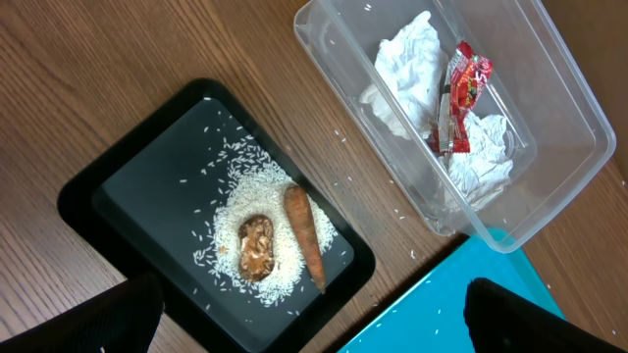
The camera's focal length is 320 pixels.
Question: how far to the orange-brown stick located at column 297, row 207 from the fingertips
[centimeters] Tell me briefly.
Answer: 23.4 cm.

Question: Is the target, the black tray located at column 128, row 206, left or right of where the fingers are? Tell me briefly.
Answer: Hmm, left.

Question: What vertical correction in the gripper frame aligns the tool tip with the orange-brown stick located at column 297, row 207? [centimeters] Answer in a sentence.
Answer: Move the gripper 10.0 cm down.

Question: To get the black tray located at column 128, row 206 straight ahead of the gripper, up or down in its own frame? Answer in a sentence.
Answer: Go down.

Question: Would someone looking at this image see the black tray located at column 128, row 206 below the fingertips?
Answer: No.

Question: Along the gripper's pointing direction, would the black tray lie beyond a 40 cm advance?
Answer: No

